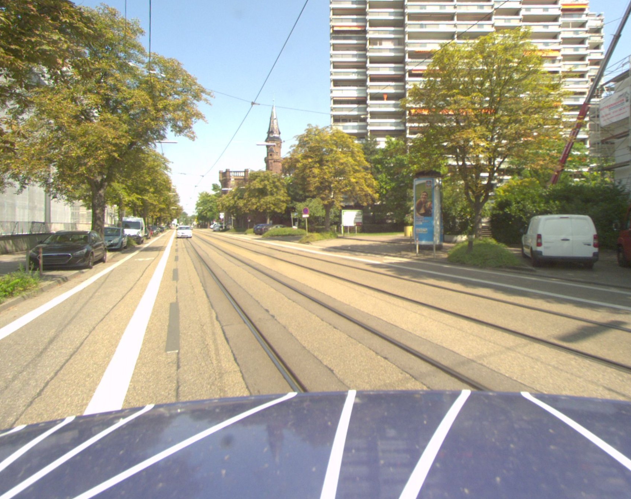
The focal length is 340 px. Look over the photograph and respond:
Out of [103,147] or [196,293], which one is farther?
[103,147]

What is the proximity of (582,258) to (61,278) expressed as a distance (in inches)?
644

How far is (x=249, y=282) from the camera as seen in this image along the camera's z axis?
10.1 metres

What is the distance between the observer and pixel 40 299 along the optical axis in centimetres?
904

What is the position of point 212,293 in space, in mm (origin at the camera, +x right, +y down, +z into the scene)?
(-2408, 1030, 8568)

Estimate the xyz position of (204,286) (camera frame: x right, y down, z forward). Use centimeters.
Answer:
(-287, 95, 948)

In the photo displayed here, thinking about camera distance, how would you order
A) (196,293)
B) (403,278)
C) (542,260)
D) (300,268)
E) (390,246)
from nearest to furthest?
(196,293) < (403,278) < (542,260) < (300,268) < (390,246)

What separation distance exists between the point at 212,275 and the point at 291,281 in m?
3.25

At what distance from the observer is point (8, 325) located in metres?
6.73

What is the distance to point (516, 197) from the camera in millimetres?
18079

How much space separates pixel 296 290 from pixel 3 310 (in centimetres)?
583

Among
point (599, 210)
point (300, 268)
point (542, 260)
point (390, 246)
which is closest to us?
point (542, 260)

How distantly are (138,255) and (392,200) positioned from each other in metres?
26.9

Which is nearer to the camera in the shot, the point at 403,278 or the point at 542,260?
the point at 403,278

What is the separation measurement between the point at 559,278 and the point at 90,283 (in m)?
13.5

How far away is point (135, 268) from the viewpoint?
14544 millimetres

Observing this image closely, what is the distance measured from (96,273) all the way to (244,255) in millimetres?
6661

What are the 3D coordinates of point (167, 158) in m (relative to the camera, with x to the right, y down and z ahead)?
(-19.81, -12.49, 47.68)

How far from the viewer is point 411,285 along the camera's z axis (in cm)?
813

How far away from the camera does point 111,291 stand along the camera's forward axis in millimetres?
9511

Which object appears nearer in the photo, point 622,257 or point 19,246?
point 622,257

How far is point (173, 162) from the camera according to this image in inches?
1848

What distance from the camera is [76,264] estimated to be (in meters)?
13.6
